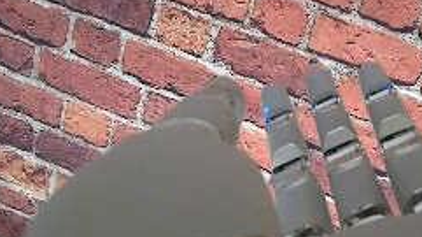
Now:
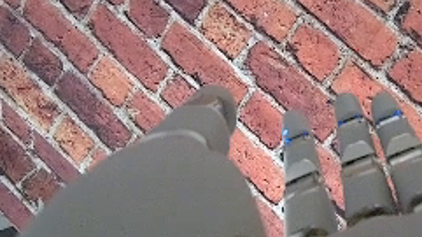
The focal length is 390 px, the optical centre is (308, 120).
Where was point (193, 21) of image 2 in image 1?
[147, 33]
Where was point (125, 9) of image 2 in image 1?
[70, 47]
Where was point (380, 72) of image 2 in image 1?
[352, 14]
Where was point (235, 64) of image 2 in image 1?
[205, 59]
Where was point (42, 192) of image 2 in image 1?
out of view
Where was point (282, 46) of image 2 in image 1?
[247, 24]
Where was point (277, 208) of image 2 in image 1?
hidden
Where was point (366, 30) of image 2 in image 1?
out of view
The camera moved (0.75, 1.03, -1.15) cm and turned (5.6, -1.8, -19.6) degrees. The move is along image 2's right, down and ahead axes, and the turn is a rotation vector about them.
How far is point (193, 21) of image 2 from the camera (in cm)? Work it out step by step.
In image 1: (147, 33)
Lens distortion: small, but non-square pixels can throw off triangulation
Estimated depth ~ 67.7 cm
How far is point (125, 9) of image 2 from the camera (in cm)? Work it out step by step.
In image 1: (70, 47)
Lens distortion: small, but non-square pixels can throw off triangulation
Estimated depth ~ 70.7 cm
